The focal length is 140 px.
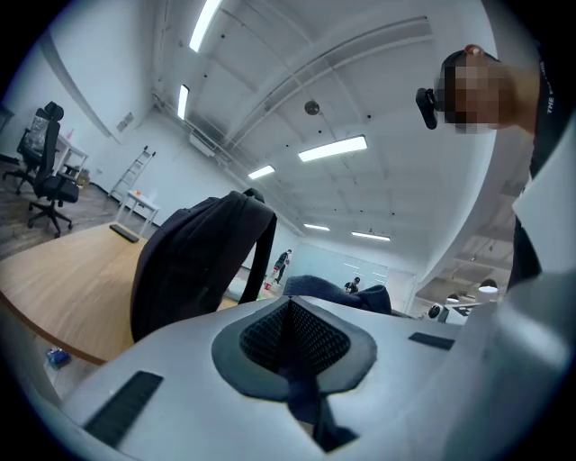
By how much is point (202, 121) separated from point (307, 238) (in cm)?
634.7

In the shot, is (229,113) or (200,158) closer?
(229,113)

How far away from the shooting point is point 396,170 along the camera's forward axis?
8.126 feet

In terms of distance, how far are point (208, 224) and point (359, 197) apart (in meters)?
4.535

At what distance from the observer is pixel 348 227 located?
18.963 ft

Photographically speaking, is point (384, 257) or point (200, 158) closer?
point (200, 158)

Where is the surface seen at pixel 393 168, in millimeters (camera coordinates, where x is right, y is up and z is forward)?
(2370, 1402, 2475)

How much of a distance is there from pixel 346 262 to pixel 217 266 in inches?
225.00

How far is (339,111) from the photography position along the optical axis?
1885mm

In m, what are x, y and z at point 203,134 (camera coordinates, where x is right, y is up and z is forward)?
(-2.436, 2.767, 3.058)

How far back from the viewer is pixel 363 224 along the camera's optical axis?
4972mm

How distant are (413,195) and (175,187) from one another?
6.846 metres

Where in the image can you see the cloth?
(335, 290)

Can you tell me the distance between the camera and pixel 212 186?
425.0cm

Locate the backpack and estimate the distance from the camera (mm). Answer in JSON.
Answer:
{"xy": [194, 262], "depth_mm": 203}

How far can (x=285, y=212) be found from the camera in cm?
593.1

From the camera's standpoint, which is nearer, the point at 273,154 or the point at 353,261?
the point at 273,154

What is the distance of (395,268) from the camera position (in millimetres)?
4129

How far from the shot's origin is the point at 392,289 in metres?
3.873
